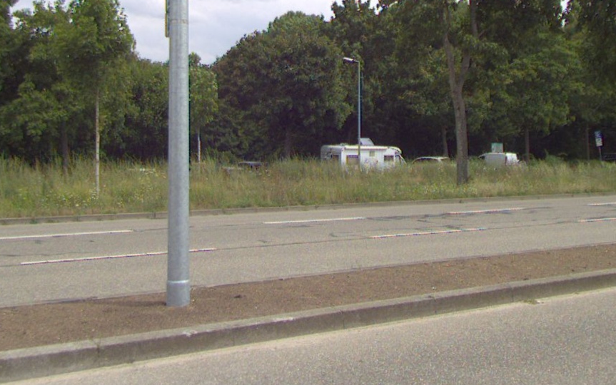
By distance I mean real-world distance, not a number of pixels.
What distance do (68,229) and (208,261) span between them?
17.4ft

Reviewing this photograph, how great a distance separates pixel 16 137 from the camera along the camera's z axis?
122 feet

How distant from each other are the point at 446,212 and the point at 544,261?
876 cm

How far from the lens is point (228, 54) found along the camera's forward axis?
45.0 metres

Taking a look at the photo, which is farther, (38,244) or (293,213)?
(293,213)

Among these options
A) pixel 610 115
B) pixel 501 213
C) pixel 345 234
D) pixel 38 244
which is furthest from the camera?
pixel 610 115

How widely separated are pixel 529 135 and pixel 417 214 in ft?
200

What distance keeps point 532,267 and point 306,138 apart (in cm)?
4692

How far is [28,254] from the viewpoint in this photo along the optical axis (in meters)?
9.70

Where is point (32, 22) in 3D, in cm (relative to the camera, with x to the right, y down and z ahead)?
(-1415, -836, 3452)

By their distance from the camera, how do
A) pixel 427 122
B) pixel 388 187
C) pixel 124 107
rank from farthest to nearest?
1. pixel 427 122
2. pixel 124 107
3. pixel 388 187

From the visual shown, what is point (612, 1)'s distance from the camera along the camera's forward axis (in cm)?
3171

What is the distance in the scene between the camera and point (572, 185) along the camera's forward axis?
28034 mm

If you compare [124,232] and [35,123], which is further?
[35,123]

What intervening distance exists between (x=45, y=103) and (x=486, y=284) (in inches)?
1245

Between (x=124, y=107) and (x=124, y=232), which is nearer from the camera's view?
(x=124, y=232)

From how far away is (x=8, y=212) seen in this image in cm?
1590

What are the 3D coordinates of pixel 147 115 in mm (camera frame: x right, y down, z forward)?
(-10095, -4673, 43155)

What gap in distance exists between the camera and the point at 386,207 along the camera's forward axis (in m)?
18.9

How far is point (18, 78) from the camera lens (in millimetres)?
39955

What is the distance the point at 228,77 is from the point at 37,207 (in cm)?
2816

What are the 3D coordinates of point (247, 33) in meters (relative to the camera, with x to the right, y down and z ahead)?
(-4.01, -10.08, 45.44)

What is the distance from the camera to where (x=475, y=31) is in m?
28.1
